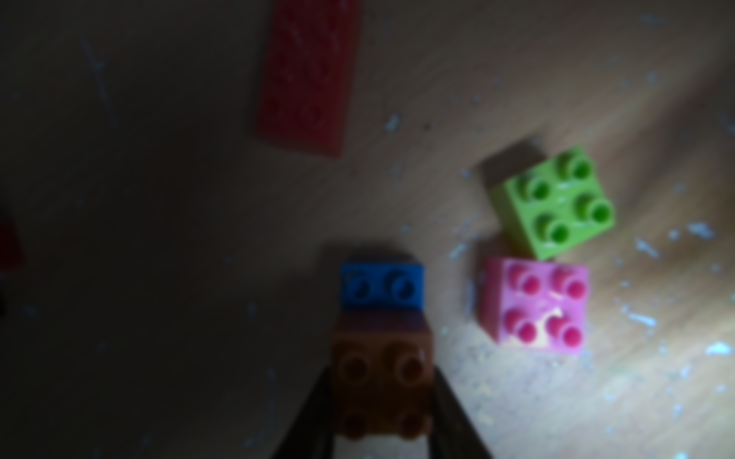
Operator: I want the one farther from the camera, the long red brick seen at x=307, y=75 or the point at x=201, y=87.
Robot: The point at x=201, y=87.
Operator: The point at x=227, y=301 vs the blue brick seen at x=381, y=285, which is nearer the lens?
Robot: The blue brick seen at x=381, y=285.
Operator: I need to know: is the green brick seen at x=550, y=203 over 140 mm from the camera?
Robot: No.
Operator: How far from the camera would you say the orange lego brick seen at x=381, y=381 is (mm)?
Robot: 79 mm.
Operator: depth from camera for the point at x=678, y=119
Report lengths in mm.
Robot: 113 mm.
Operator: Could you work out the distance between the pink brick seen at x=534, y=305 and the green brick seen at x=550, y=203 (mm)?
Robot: 36 mm.
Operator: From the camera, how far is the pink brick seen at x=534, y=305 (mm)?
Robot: 95 mm.
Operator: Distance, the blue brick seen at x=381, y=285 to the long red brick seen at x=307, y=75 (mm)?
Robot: 79 mm.
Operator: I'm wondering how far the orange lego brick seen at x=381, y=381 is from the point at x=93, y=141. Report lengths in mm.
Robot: 160 mm.
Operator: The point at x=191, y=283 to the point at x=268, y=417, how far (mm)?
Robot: 67 mm.
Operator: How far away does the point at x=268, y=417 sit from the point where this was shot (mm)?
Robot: 117 mm.
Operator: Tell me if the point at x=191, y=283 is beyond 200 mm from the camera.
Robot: No.
